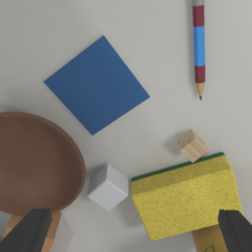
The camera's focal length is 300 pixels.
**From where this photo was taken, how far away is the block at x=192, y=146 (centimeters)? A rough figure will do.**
29

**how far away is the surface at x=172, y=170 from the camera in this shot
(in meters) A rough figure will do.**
0.31

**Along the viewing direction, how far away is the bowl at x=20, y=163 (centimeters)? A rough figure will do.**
31

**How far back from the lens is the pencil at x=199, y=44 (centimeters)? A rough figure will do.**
25

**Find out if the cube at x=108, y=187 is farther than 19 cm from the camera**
yes

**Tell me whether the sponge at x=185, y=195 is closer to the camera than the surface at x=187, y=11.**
no

